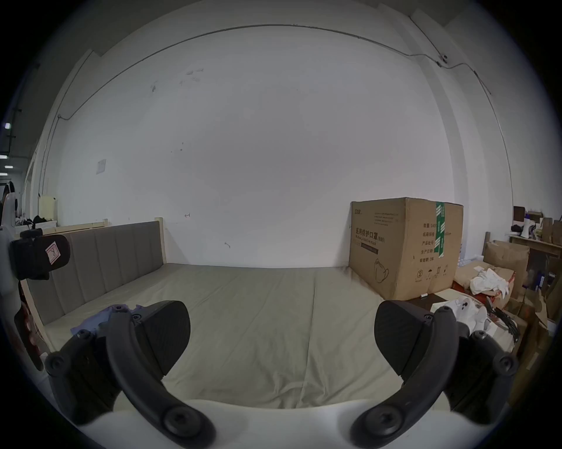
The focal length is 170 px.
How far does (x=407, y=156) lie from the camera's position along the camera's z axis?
1.138 m

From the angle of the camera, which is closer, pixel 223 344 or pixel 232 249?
pixel 223 344

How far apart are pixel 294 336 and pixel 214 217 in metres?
0.989

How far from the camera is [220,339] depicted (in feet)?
1.442

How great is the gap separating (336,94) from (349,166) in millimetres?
676

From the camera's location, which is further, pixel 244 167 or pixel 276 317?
pixel 244 167

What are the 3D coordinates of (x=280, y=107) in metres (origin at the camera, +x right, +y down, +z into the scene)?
(0.000, -0.924, 1.104)

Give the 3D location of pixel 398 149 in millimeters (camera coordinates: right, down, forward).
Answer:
(1044, -669, 1133)

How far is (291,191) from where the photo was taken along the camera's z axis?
1.170 meters

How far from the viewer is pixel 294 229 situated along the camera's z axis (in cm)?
119.5

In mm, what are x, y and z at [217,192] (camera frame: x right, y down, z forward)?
(-470, -237, 1164)

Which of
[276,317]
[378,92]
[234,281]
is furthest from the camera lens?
[378,92]

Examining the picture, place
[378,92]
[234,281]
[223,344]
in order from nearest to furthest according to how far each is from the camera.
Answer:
[223,344] < [234,281] < [378,92]

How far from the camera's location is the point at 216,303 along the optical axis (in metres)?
0.668

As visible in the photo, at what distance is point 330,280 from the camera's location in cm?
95.9

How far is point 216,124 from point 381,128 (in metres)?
1.389

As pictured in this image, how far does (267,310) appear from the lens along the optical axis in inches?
25.30

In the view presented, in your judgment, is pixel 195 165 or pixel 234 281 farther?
pixel 195 165

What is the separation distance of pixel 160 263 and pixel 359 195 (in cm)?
167.4

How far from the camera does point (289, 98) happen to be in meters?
1.095

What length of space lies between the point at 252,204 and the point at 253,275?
1.612 ft

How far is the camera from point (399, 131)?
1.114 meters

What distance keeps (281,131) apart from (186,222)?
3.334ft
